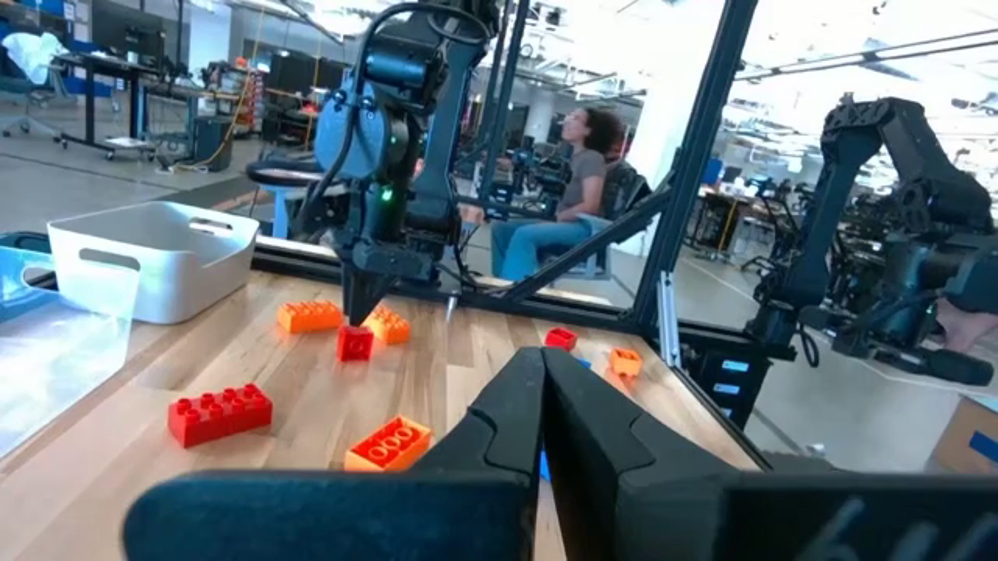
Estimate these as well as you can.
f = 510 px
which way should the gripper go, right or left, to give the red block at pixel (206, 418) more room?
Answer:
right
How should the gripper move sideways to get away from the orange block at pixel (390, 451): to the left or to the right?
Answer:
right
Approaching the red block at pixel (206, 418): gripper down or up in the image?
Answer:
down
